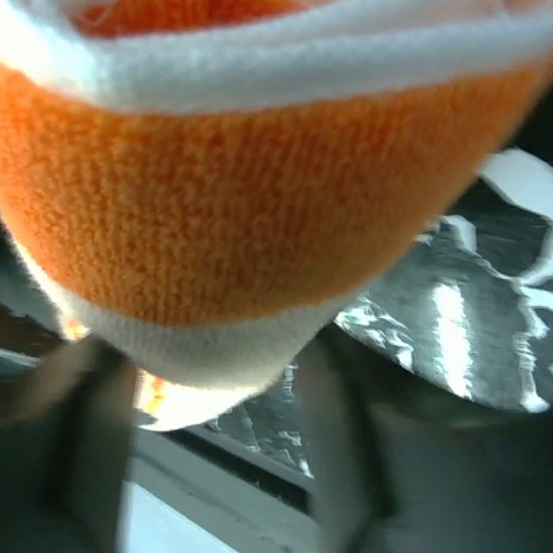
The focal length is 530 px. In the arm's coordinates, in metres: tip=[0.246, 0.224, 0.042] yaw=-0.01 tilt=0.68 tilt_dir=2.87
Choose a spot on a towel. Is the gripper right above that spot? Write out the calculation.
Towel: pixel (216, 109)
Where the gripper would land: (286, 239)
Error right in the image ≈ 0.032 m (as if seen from straight overhead; perspective puts the point's pixel left of the landing spot)
Error up in the image ≈ 0.085 m
Image right, in the arm's axes = (cos(yaw), sin(yaw)) = (cos(-0.01), sin(-0.01)) = (1.000, -0.010)
Image up, in the arm's axes = (-sin(yaw), cos(yaw)) = (0.010, 1.000)
Move = error right × image right + error up × image up = 0.032 × (1.000, -0.010) + 0.085 × (0.010, 1.000) = (0.033, 0.085) m
Goal = tip + move = (0.246, 0.224) + (0.033, 0.085) = (0.279, 0.309) m
Length of the move = √(0.033² + 0.085²) = 0.091 m
Lined up (within 0.02 m)? 0.091 ≥ 0.02, so no
